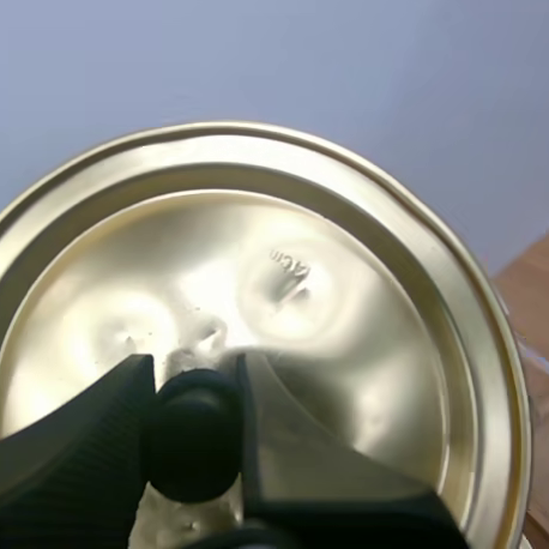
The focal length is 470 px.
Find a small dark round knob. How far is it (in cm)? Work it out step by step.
Pixel: (192, 434)
Edges: (192, 370), (192, 502)
Span in pixels = 502 - 370 = 132 px
Real span ≈ 3.1 cm
Distance = focal length × real span / span in pixels = 470 × 3.1 / 132 = 11.0 cm
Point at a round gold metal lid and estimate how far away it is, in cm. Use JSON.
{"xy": [197, 243], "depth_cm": 14.5}
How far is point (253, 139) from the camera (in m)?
0.138
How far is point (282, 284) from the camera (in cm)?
14.3
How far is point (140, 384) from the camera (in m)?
0.111
